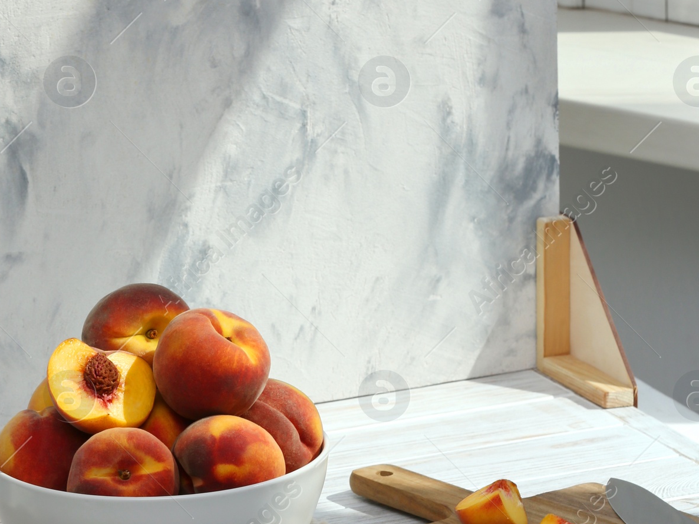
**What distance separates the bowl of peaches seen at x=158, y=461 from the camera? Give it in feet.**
4.4 feet

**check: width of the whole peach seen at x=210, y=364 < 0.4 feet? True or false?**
true

